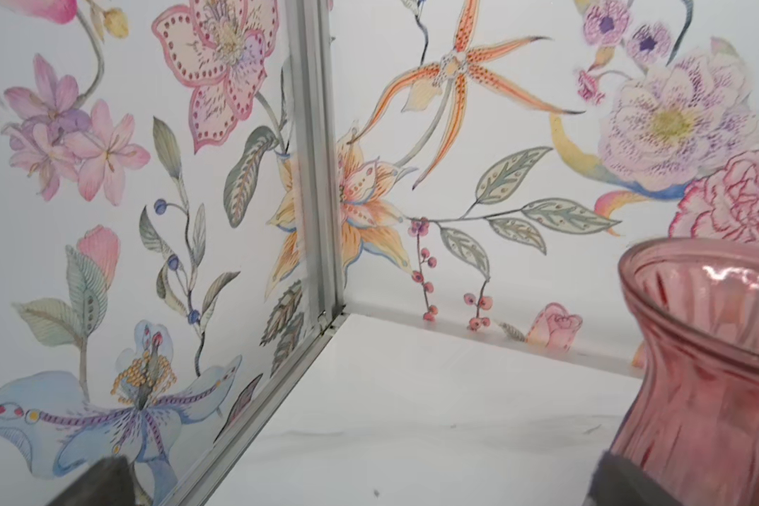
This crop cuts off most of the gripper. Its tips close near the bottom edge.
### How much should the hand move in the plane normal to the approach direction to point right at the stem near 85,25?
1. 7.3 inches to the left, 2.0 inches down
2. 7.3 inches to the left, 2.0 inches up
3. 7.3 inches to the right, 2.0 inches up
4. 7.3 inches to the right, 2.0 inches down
2. 7.3 inches to the left, 2.0 inches up

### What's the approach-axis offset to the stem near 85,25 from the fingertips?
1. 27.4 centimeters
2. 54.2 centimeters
1. 27.4 centimeters

